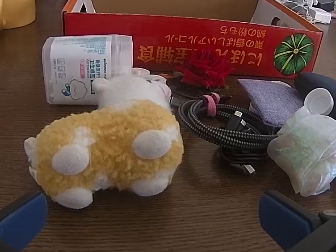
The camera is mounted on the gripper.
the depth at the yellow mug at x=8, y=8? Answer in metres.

roughly 0.494 metres

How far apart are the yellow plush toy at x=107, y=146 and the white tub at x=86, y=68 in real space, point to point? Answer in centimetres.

roughly 11.6 centimetres

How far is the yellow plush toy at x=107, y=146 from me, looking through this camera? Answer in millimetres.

roughly 202 millimetres

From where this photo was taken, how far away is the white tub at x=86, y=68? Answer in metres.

roughly 0.296 metres

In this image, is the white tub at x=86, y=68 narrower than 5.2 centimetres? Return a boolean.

false

